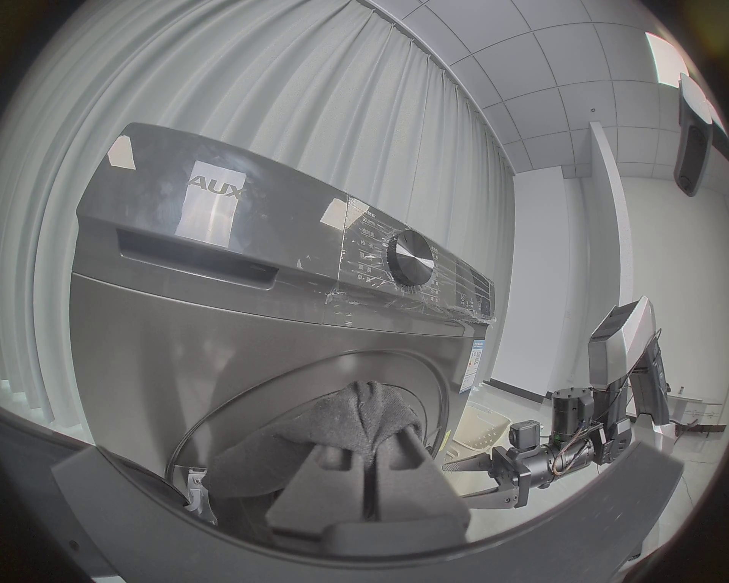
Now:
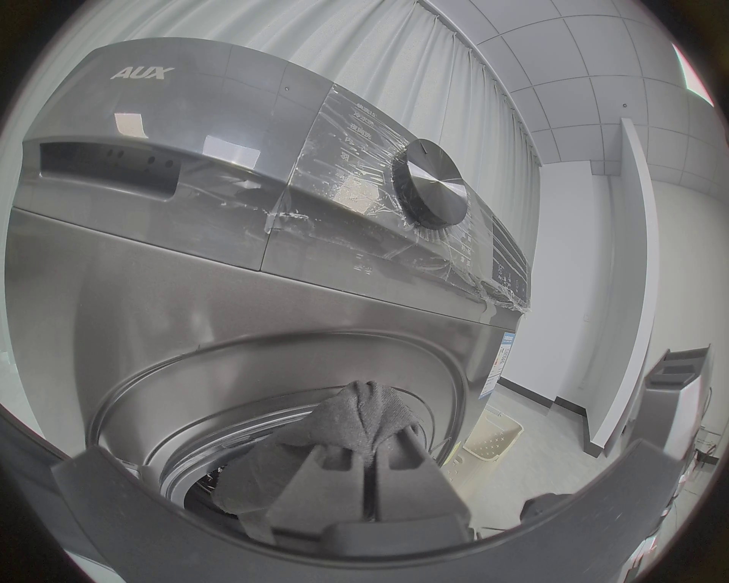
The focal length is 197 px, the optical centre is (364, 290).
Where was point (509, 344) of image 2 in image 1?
[480, 348]
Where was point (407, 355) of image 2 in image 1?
[401, 362]
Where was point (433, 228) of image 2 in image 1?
[411, 285]
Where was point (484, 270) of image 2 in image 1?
[448, 301]
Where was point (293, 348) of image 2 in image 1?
[336, 363]
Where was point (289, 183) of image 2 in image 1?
[338, 279]
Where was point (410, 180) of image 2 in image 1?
[397, 261]
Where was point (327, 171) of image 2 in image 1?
[354, 267]
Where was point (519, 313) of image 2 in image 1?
[486, 324]
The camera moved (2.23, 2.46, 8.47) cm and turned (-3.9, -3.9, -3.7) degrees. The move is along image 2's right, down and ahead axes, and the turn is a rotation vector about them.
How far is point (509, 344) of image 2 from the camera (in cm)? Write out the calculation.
Match in image 1: (480, 348)
Lens distortion: too large to triangulate
Estimated depth: about 27.6 cm
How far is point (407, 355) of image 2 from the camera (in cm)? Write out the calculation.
Match in image 1: (401, 362)
Lens distortion: small
Without the rotation = (401, 362) rotated by (3.9, 3.9, 3.7) degrees = (410, 351)
Disparity in y = 351 - 355 = -4 px, too small to triangulate
Estimated depth: about 15.5 cm
